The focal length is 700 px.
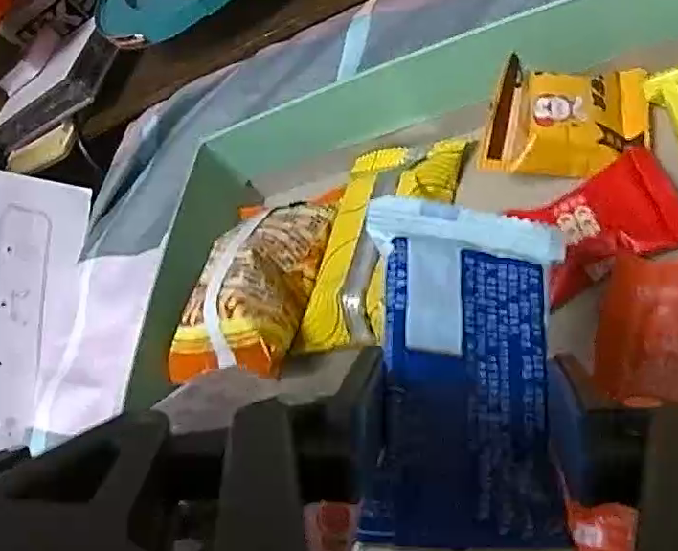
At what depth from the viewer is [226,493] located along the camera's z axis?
0.075 metres

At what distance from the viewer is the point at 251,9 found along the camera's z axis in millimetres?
532

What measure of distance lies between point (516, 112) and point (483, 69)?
1.35 inches

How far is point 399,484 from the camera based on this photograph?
0.129 meters

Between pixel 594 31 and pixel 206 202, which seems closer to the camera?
pixel 594 31

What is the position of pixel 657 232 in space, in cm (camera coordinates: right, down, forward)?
(11.1, -1.4, 23.2)

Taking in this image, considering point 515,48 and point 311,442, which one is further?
point 515,48

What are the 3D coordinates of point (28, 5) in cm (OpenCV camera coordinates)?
(-34.3, -27.1, 66.9)

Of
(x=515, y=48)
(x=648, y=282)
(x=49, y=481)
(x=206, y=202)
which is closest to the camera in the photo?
(x=49, y=481)

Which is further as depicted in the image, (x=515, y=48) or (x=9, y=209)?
(x=9, y=209)

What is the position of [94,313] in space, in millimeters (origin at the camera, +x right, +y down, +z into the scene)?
(-172, 29, 478)

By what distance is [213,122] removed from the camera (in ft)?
1.606

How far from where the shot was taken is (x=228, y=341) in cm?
30.5

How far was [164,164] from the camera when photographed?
1.658 feet

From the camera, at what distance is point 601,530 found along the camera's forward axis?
6.83 inches

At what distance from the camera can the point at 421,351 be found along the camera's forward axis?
13.8cm

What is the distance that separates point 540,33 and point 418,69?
59mm

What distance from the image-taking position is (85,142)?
0.634 metres

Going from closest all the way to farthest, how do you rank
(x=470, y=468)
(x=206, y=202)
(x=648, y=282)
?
(x=470, y=468) < (x=648, y=282) < (x=206, y=202)

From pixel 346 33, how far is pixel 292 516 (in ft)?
1.383

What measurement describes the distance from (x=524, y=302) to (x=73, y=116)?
58.4 centimetres

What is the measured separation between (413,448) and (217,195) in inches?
10.65

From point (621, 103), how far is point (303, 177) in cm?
17.2
